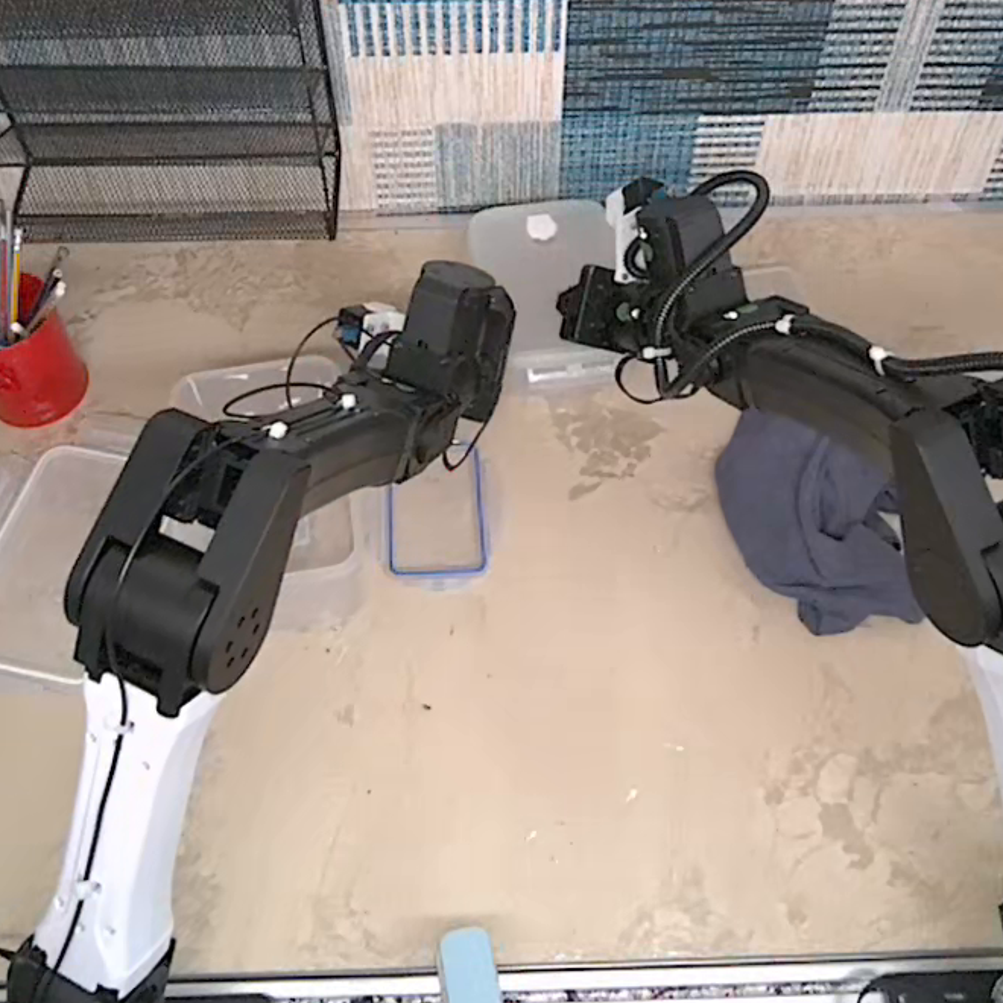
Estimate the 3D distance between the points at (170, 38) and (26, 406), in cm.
37.2
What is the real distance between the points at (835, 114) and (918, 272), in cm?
18.3
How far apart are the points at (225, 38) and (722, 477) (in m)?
0.618
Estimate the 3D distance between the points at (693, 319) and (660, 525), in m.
0.233
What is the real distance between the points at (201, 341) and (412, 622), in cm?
36.4
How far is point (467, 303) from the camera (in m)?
0.841
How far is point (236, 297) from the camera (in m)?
1.167
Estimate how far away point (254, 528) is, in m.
0.586
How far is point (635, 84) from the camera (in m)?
1.150
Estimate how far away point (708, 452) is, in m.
1.044
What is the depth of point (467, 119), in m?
1.169
